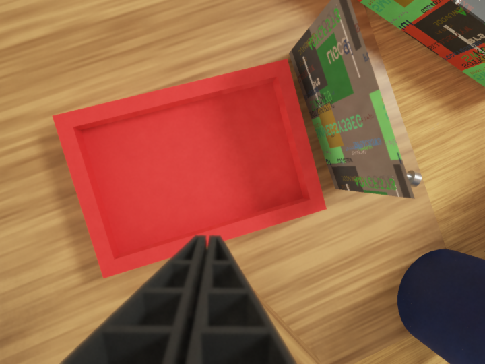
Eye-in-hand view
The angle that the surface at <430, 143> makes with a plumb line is 90°.
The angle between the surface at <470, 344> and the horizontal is 90°.
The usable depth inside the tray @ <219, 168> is 1.3 centimetres.
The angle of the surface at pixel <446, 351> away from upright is 1°.
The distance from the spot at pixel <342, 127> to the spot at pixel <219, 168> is 8.0 centimetres.
